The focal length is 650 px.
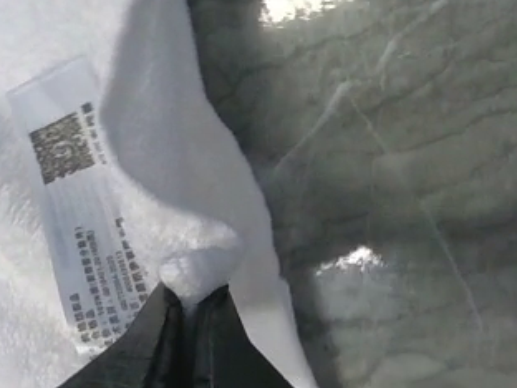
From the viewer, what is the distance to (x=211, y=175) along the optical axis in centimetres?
16.7

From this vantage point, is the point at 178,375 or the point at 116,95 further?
the point at 116,95

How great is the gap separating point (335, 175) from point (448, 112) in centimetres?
3.2

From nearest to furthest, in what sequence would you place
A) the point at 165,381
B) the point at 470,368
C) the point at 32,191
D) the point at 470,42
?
the point at 165,381
the point at 470,42
the point at 470,368
the point at 32,191

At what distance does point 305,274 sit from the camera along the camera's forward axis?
180 millimetres

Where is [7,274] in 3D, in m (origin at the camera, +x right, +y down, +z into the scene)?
(-0.086, 0.027, 0.217)

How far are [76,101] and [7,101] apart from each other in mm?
30

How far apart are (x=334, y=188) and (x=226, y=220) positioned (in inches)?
1.15

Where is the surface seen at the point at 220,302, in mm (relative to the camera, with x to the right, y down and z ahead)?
(-7, 21, 126)

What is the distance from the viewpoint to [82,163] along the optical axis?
0.19 meters

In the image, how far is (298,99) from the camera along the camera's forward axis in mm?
167

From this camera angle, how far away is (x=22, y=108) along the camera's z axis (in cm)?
19.8

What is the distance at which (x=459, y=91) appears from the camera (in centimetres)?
15.1

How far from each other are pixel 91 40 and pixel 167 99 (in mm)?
34

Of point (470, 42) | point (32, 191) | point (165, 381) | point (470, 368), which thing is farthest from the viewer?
point (32, 191)

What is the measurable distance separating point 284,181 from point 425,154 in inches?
1.47

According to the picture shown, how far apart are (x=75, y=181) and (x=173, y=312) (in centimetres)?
8.2

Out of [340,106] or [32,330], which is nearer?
[340,106]

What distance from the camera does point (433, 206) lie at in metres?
0.16

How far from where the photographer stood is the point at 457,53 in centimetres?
14.9

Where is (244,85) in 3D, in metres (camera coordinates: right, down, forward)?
(-0.004, -0.028, 0.173)

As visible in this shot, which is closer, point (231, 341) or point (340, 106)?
point (231, 341)

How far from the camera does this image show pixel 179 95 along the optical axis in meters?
0.17
